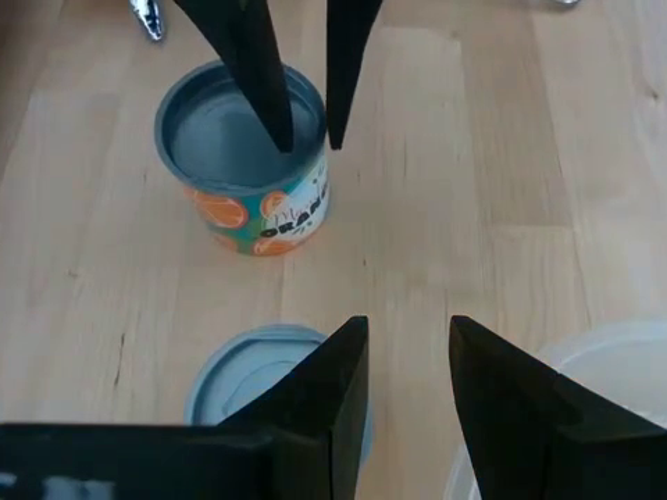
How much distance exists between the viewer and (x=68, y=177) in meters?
0.230

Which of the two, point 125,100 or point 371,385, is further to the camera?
point 125,100

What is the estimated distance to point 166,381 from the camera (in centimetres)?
19.2

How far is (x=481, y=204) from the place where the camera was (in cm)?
22.3

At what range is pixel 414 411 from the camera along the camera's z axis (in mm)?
185

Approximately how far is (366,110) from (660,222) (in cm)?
16.5

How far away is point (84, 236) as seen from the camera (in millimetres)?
218

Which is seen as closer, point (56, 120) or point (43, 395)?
point (43, 395)

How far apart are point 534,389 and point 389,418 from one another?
12.7cm

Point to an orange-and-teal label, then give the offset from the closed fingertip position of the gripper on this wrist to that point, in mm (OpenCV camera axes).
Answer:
[257, 209], offset (-46, -36, 66)

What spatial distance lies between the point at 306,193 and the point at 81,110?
147 millimetres

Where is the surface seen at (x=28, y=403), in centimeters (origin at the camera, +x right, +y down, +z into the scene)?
(-12.3, 6.2, 18.9)

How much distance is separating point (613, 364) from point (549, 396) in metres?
0.128

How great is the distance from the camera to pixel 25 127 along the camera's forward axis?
0.241 metres

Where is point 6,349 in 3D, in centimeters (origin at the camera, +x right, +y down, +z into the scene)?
(-13.7, 4.2, 19.7)

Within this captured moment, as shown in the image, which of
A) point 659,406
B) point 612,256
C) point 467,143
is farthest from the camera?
point 467,143

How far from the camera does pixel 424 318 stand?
0.659 ft

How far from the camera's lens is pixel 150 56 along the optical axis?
0.851 feet
